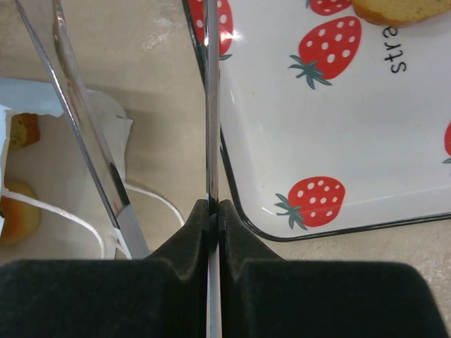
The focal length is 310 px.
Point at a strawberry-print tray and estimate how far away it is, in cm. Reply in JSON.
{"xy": [366, 115], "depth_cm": 25.8}
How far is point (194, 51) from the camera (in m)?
0.290
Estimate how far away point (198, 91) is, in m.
0.309
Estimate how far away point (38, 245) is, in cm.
41.5
